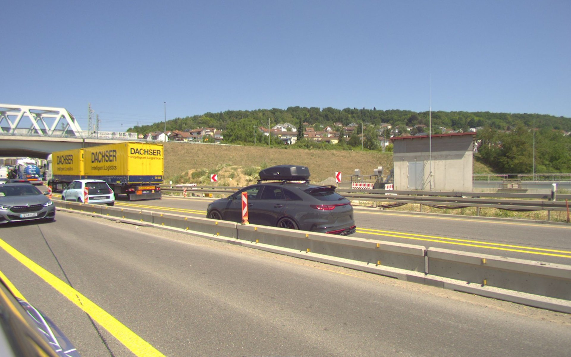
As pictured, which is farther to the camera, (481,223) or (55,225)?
(55,225)

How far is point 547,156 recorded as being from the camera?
74.4m

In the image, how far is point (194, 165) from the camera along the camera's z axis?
180ft

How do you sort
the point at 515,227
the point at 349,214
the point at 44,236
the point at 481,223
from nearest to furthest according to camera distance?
1. the point at 349,214
2. the point at 44,236
3. the point at 515,227
4. the point at 481,223

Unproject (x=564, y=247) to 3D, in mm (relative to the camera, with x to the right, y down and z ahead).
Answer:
(5739, 1379, 6007)

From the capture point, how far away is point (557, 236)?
23.8 feet

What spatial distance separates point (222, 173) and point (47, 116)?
6349 centimetres

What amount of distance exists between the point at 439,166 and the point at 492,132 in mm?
70470

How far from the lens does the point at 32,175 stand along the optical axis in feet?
137

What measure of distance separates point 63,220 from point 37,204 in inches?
41.9

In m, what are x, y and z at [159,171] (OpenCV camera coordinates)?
(-8.61, -0.42, 20.97)

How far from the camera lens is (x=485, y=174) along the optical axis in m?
31.5

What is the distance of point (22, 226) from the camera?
396 inches

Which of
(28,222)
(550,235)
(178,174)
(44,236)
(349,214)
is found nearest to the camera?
(349,214)

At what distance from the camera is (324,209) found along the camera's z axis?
6.20 metres

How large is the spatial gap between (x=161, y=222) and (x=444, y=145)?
22.1m

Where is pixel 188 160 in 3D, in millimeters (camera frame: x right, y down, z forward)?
(-17382, -3132, 55758)

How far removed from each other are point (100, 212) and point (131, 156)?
27.4ft

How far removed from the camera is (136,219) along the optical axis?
32.9 feet

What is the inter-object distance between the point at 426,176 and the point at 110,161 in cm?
2408

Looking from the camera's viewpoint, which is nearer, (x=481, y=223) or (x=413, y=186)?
(x=481, y=223)

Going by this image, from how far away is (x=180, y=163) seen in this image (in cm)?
5425

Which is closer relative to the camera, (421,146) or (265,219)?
(265,219)
